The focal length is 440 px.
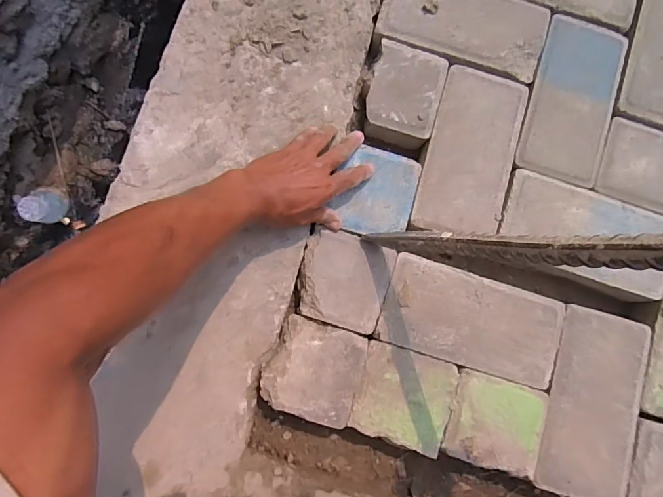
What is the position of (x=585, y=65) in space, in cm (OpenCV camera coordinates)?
(31.4, -22.6, 53.2)

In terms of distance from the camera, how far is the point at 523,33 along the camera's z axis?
0.54 m

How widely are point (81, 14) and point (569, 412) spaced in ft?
3.25

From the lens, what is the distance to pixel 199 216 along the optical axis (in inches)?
13.31

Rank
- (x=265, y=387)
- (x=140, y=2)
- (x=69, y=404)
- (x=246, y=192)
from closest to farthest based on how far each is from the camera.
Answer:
1. (x=69, y=404)
2. (x=246, y=192)
3. (x=265, y=387)
4. (x=140, y=2)

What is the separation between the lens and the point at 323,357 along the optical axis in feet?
1.59

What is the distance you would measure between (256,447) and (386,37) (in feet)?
1.68

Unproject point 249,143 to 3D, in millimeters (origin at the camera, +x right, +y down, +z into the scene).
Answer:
(-94, -121, 510)

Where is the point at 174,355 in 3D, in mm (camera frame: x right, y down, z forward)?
(-169, 116, 481)

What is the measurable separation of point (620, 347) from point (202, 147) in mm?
535

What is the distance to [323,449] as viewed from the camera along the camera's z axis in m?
0.52

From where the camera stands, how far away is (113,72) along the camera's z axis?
2.858 ft

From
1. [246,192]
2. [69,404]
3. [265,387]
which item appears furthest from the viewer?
[265,387]

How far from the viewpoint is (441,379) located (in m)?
0.49

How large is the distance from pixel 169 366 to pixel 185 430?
70 mm

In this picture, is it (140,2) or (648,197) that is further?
(140,2)

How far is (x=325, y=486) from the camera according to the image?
47.9 centimetres

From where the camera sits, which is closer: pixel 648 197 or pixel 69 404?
pixel 69 404

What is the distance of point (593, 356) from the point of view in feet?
1.63

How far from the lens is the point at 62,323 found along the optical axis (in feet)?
0.71

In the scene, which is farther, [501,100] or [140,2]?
[140,2]

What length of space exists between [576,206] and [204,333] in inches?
17.94

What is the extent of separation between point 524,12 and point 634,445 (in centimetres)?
52.9
